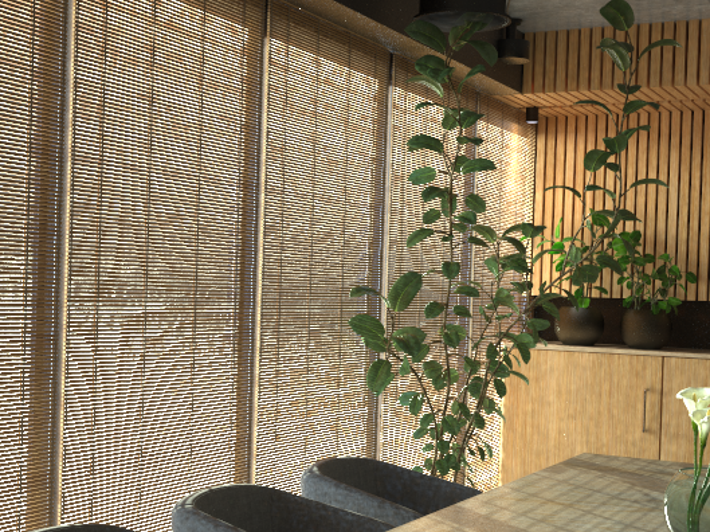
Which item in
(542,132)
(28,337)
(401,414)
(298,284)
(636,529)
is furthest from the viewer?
(542,132)

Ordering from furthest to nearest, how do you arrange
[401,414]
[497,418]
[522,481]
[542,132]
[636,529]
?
[542,132] → [497,418] → [401,414] → [522,481] → [636,529]

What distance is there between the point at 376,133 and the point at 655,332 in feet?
9.88

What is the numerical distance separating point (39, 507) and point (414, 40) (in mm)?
3625

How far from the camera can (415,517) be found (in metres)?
4.38

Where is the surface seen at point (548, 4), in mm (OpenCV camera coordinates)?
(1224, -1659, 7725)

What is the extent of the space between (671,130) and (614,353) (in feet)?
5.91

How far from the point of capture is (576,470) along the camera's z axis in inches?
196

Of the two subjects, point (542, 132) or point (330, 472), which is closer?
point (330, 472)

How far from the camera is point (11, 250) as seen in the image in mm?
4218

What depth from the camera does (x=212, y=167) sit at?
541 centimetres

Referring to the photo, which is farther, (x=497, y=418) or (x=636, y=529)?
(x=497, y=418)

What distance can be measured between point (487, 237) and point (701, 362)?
5.89 feet

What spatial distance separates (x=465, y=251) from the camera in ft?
27.3

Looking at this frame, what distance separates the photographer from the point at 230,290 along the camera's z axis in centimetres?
556

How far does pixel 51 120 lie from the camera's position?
440cm

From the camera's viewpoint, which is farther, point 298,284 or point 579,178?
point 579,178

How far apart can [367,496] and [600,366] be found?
4631 millimetres

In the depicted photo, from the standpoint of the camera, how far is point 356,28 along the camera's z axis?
6558 mm

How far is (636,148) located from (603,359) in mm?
1724

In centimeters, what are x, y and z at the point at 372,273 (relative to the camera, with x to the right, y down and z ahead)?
(10, 5, 716)

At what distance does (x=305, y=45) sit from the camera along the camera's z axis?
20.3 feet

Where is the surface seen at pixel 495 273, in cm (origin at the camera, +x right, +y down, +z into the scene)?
(96, 5, 823)
